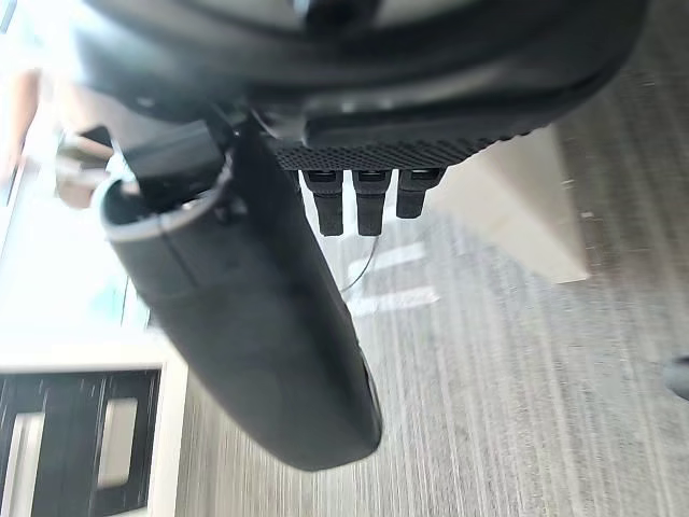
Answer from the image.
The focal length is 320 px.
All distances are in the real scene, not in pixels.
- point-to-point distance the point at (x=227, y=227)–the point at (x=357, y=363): 41 millimetres
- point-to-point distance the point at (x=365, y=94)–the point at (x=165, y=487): 1707 millimetres
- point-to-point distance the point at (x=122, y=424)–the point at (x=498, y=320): 1317 millimetres
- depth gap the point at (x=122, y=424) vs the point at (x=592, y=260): 594 millimetres
